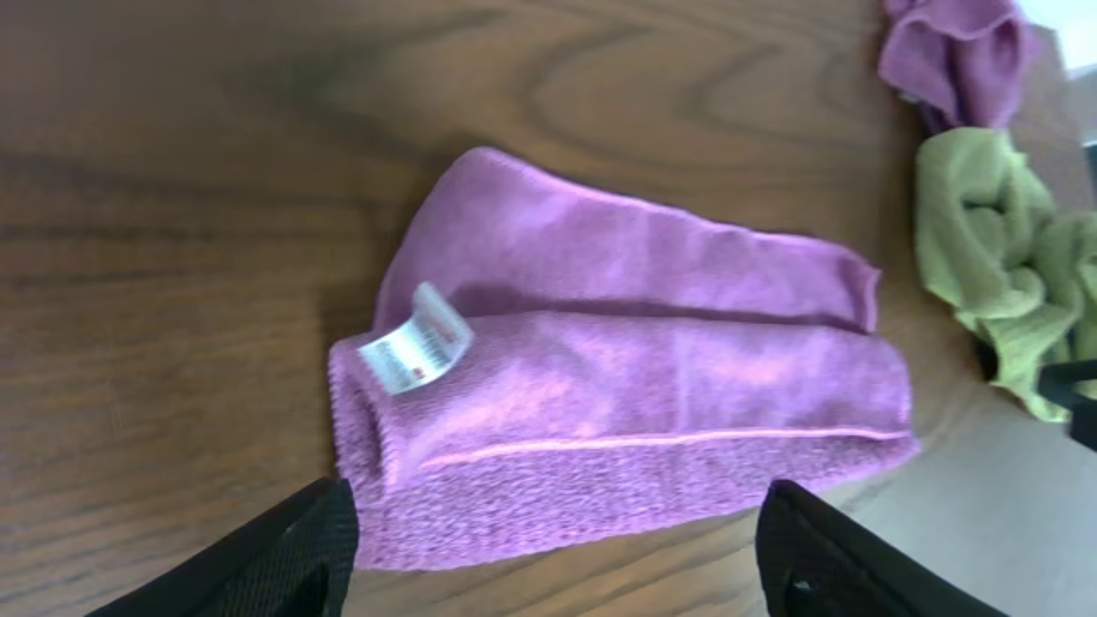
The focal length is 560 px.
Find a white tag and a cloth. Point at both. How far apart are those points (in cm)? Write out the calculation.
White tag: pixel (417, 352), depth ≈ 17.2 cm
Cloth: pixel (676, 376), depth ≈ 24.7 cm
Gap in the image plane ≈ 9.8 cm
Depth gap = 24.7 - 17.2 = 7.5 cm
Total distance = √(gap in the image plane² + depth gap²) = √(9.8² + 7.5²) = 12.3 cm
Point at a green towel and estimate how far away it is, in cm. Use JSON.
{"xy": [1022, 299], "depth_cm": 37.8}
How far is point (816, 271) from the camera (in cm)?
32.3
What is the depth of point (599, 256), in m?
0.244
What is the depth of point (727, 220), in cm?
30.2
